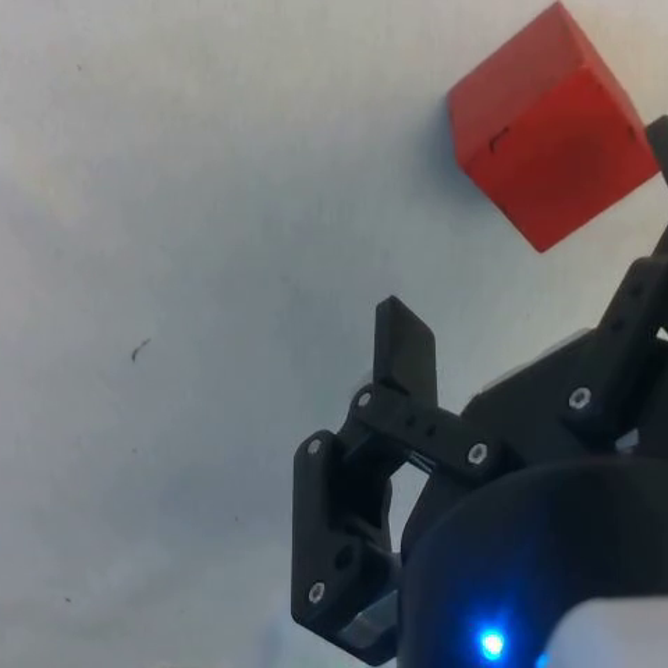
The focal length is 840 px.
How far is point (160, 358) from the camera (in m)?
0.386
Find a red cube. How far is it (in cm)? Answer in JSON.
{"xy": [549, 124], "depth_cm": 26.2}
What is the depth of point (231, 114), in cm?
30.9
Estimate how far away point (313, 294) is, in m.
0.366
